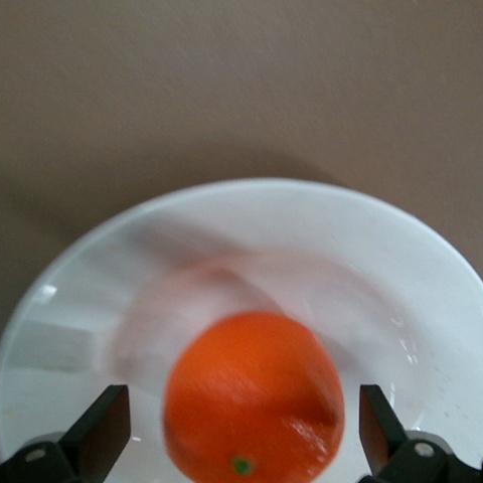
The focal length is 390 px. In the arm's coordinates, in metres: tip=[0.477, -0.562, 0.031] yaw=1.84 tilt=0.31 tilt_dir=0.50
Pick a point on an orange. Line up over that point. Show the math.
Orange: pixel (252, 397)
Going straight down, the gripper lands at: (245, 393)
Offset right in the image ≈ 0.003 m
Offset up in the image ≈ 0.015 m
Image right, in the arm's axes = (cos(yaw), sin(yaw)) = (cos(1.84), sin(1.84)) = (-0.266, 0.964)
Image up, in the arm's axes = (-sin(yaw), cos(yaw)) = (-0.964, -0.266)
Move = offset right × image right + offset up × image up = 0.003 × (-0.266, 0.964) + 0.015 × (-0.964, -0.266) = (-0.015, -0.001) m
New position = tip + move = (0.477, -0.562) + (-0.015, -0.001) = (0.462, -0.563) m
Length of the move = √((-0.015)² + (-0.001)²) = 0.015 m
Lined up to begin with (within 0.02 m)? 0.015 < 0.02, so yes
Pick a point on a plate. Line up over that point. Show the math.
Plate: pixel (348, 251)
Going straight down, the gripper lands at: (245, 393)
Offset right in the image ≈ 0.045 m
Offset up in the image ≈ 0.056 m
Image right, in the arm's axes = (cos(yaw), sin(yaw)) = (cos(1.84), sin(1.84)) = (-0.266, 0.964)
Image up, in the arm's axes = (-sin(yaw), cos(yaw)) = (-0.964, -0.266)
Move = offset right × image right + offset up × image up = 0.045 × (-0.266, 0.964) + 0.056 × (-0.964, -0.266) = (-0.066, 0.028) m
New position = tip + move = (0.477, -0.562) + (-0.066, 0.028) = (0.411, -0.534) m
Length of the move = √((-0.066)² + 0.028²) = 0.072 m
Lined up to begin with (within 0.02 m)? 0.072 ≥ 0.02, so no
